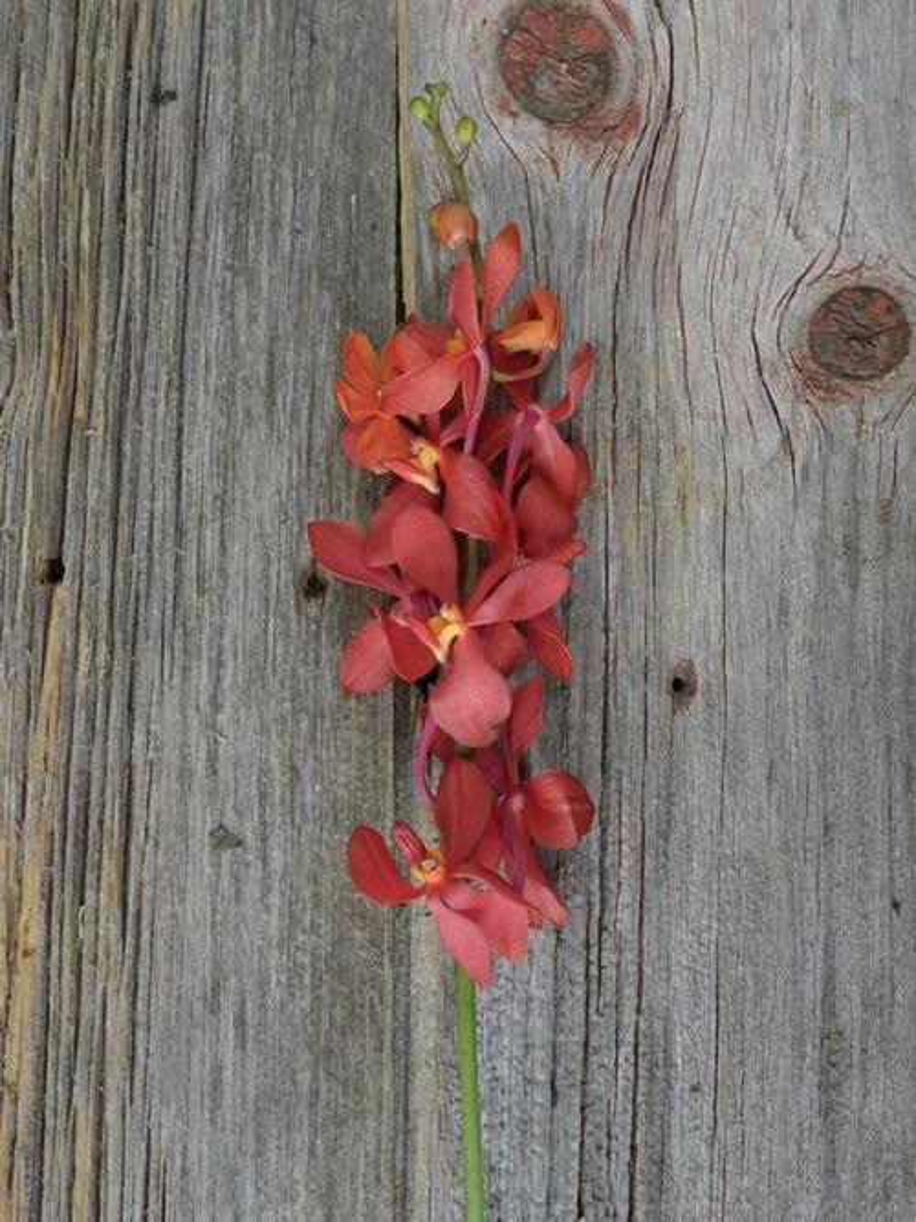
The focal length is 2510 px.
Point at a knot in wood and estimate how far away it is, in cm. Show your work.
Pixel: (860, 334)
Endpoints: (808, 341), (909, 325)
Size in pixels = √((909 − 808)² + (341 − 325)²) = 102 px
Real size ≈ 2.6 cm
Depth = focal length × real size ÷ size in pixels = 2510 × 2.6 ÷ 102 = 64.0 cm
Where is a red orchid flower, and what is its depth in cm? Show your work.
Pixel: (436, 616)
Endpoints: (332, 521), (510, 708)
Size in pixels = √((510 − 332)² + (708 − 521)²) = 258 px
Real size ≈ 5.9 cm
Depth = focal length × real size ÷ size in pixels = 2510 × 5.9 ÷ 258 = 57.4 cm
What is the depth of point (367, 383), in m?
0.583
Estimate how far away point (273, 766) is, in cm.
61.5
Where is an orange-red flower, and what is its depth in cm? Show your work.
Pixel: (449, 876)
Endpoints: (407, 823), (491, 979)
Size in pixels = √((491 − 407)² + (979 − 823)²) = 177 px
Real size ≈ 4.0 cm
Depth = focal length × real size ÷ size in pixels = 2510 × 4.0 ÷ 177 = 56.7 cm
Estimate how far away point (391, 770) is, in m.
0.616
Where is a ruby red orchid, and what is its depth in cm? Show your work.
Pixel: (468, 587)
Endpoints: (451, 202), (479, 982)
Size in pixels = √((479 − 451)² + (982 − 202)²) = 781 px
Real size ≈ 18.0 cm
Depth = focal length × real size ÷ size in pixels = 2510 × 18.0 ÷ 781 = 57.8 cm
